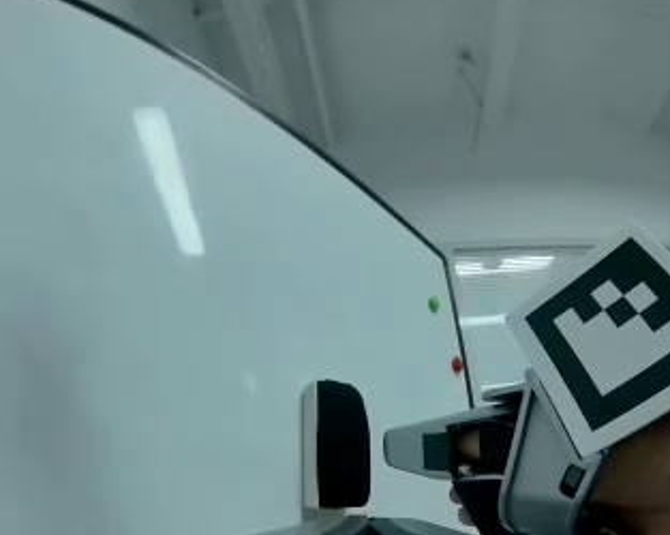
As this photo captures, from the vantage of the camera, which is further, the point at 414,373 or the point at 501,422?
the point at 414,373

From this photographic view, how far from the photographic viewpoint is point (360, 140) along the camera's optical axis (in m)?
2.302

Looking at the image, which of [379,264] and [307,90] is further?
[307,90]

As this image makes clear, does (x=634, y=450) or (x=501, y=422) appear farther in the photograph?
(x=501, y=422)

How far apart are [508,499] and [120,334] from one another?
0.236 meters

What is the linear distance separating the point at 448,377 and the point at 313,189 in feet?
1.161

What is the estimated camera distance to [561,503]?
0.231 feet

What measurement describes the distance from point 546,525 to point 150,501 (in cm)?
20.9

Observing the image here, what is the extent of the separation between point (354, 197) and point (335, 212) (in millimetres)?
75

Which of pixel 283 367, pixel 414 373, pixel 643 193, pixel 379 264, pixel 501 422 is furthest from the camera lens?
pixel 643 193

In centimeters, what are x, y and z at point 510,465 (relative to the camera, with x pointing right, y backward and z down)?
(6.3, -9.0, 6.8)

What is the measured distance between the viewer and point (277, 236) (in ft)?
1.149

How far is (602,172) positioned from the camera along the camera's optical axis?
1834 millimetres

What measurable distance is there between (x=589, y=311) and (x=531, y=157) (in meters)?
2.369

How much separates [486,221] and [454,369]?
1.487 meters

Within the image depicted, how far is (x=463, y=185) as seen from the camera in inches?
76.47

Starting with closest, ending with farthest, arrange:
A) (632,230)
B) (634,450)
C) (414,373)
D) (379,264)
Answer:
(634,450) → (632,230) → (414,373) → (379,264)

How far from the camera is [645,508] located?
5.9 centimetres

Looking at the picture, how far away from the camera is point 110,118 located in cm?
26.9

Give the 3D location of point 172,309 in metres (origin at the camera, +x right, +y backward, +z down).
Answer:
(-0.121, -0.229, 0.026)

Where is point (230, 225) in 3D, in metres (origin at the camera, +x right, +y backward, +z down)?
(-0.099, -0.311, -0.042)

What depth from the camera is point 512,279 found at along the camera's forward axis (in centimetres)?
160.4

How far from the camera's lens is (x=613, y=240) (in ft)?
0.320
